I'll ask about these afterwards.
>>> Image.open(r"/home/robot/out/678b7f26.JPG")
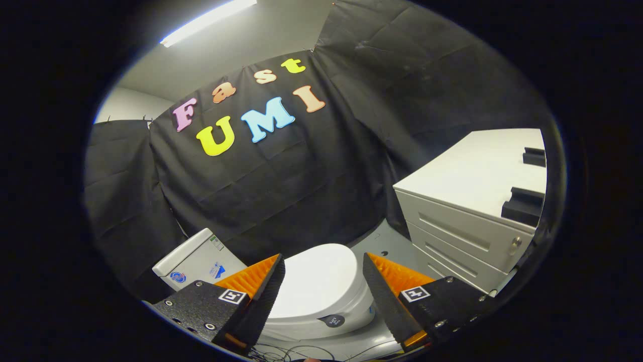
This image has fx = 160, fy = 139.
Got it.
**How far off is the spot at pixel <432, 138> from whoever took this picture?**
0.699 metres

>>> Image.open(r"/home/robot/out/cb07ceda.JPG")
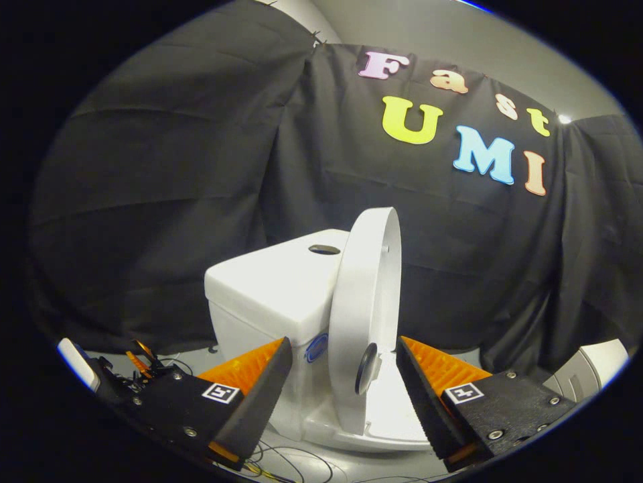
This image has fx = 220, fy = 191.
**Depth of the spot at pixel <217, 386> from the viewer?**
0.069 metres

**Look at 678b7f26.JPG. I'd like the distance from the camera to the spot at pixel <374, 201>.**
1.176 metres

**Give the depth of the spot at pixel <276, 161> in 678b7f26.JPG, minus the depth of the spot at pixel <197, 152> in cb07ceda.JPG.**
0.378 metres

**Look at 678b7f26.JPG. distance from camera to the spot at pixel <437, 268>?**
0.309 metres

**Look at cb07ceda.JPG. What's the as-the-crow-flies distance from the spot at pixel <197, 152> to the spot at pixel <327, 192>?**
0.625 metres

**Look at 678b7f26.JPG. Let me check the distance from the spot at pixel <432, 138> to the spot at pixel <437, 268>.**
0.717 metres

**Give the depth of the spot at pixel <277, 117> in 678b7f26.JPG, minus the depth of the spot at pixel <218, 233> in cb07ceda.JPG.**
0.266 metres

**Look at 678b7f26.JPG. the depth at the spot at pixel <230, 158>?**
1.047 metres

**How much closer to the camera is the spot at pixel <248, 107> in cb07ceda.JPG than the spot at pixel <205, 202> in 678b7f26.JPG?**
0.182 metres

